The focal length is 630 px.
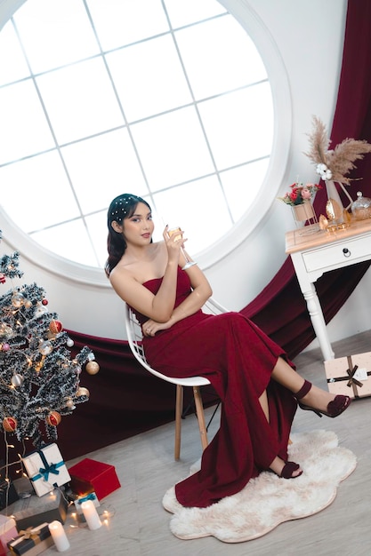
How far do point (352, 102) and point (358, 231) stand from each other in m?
0.90

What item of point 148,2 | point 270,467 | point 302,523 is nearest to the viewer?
point 302,523

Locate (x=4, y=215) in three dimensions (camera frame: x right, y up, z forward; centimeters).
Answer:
(-105, 36, 366)

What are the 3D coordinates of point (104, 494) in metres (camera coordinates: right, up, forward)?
(-0.37, -0.98, 2.88)

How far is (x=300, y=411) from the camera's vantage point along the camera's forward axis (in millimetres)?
3168

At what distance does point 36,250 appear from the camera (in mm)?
3713

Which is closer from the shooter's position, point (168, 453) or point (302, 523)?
point (302, 523)

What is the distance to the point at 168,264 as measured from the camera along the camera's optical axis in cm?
281

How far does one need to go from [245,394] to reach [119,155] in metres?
1.87

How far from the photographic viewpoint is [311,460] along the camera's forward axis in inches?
101

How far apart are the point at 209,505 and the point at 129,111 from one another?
7.74ft

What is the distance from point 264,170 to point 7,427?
213 cm

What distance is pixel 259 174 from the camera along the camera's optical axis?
390cm

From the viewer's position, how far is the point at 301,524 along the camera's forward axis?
85.0 inches

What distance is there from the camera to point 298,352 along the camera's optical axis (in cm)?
380

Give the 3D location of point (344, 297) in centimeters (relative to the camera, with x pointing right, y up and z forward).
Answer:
(94, -11, 376)

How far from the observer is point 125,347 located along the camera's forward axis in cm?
368

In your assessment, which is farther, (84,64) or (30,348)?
(84,64)

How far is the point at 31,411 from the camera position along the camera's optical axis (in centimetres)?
297

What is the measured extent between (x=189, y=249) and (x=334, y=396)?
1.54m

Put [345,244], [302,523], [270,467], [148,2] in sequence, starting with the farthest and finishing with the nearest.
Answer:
[148,2] > [345,244] > [270,467] > [302,523]

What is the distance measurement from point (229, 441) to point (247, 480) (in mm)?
171
